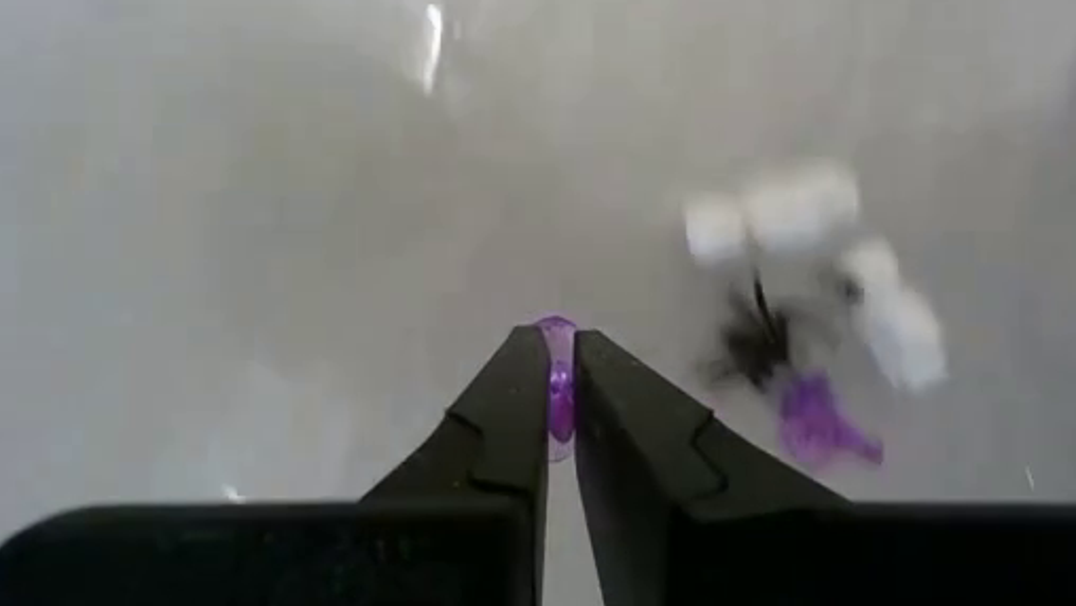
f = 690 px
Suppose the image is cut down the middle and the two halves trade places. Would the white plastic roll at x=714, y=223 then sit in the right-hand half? No.
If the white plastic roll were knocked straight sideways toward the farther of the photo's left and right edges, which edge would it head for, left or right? Left.
